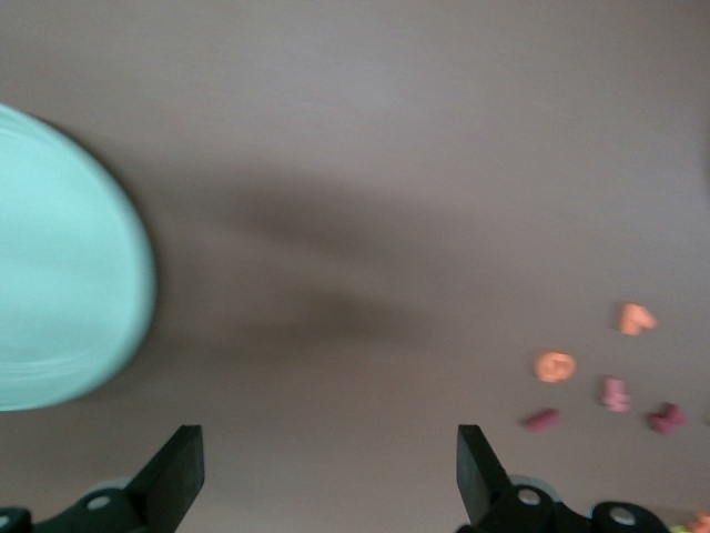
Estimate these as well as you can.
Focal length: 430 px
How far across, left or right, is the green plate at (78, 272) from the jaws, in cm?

left: 17.4

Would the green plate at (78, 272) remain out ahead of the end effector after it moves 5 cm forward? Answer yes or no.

Yes.

